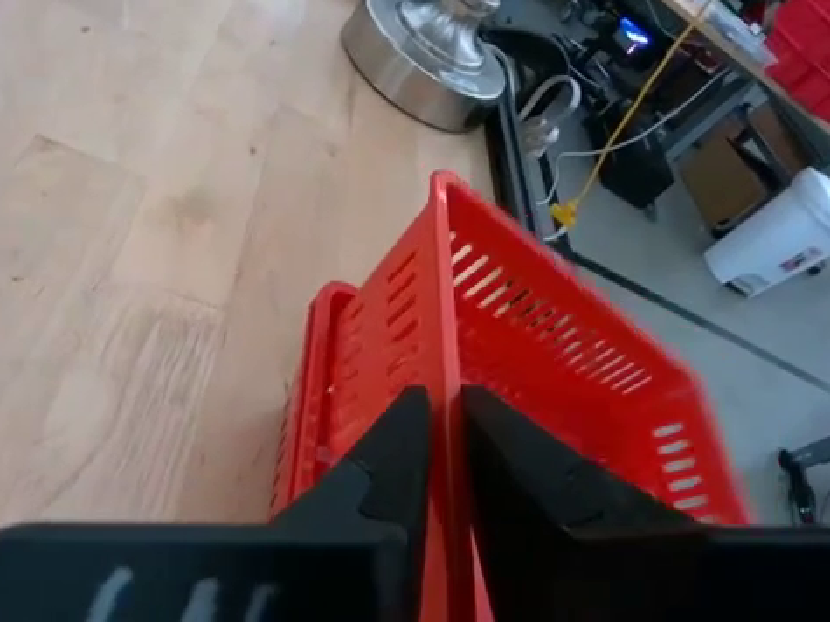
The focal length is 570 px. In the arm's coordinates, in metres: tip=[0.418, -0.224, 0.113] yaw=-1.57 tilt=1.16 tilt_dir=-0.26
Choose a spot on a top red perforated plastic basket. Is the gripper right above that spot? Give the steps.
Top red perforated plastic basket: at (474, 313)
Spot straight below the gripper: (238, 571)
Error right in the image ≈ 0.044 m
Error up in the image ≈ 0.073 m
Image right, in the arm's axes = (cos(yaw), sin(yaw)) = (cos(-1.57), sin(-1.57)) = (0.001, -1.000)
Image up, in the arm's axes = (-sin(yaw), cos(yaw)) = (1.000, 0.001)
Move = error right × image right + error up × image up = 0.044 × (0.001, -1.000) + 0.073 × (1.000, 0.001) = (0.073, -0.044) m
New position = tip + move = (0.418, -0.224) + (0.073, -0.044) = (0.491, -0.268) m
Length of the move = √(0.073² + (-0.044)²) = 0.085 m
Lined up (within 0.02 m)? 0.085 ≥ 0.02, so no
